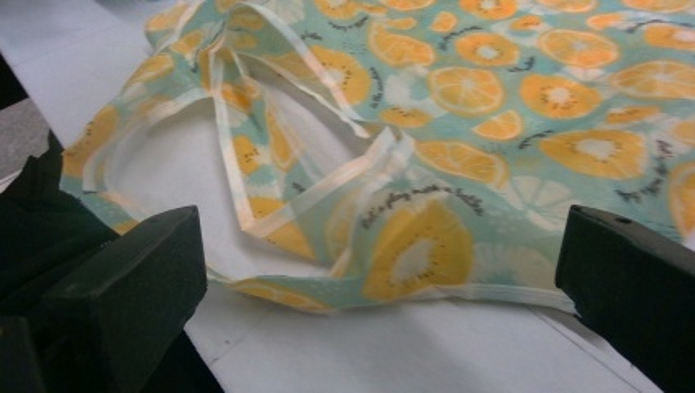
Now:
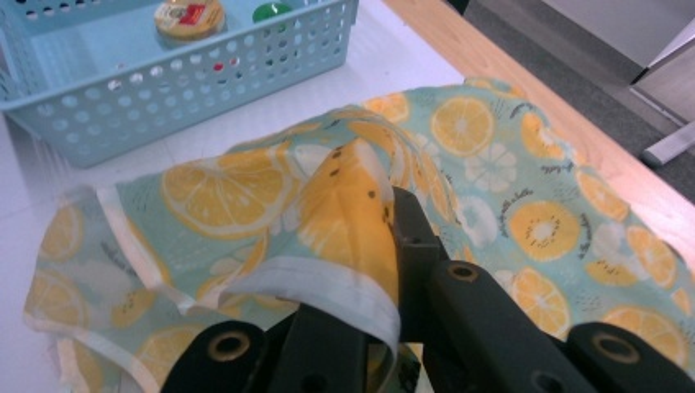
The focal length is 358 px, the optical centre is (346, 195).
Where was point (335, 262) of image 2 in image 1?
out of view
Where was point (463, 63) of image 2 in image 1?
out of view
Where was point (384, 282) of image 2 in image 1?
out of view
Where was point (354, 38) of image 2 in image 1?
out of view
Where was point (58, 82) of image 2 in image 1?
out of view
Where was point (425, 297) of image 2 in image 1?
on the gripper
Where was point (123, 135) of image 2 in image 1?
out of view
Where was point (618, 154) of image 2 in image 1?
out of view
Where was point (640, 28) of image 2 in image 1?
out of view
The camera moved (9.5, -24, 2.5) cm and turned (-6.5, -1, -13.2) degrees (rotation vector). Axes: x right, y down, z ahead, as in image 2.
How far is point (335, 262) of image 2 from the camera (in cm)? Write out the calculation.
In image 1: out of view, so can't triangulate
Estimated depth ≈ 7.3 cm
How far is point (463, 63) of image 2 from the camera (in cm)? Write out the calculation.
In image 1: out of view, so can't triangulate
Estimated depth ≈ 42.7 cm
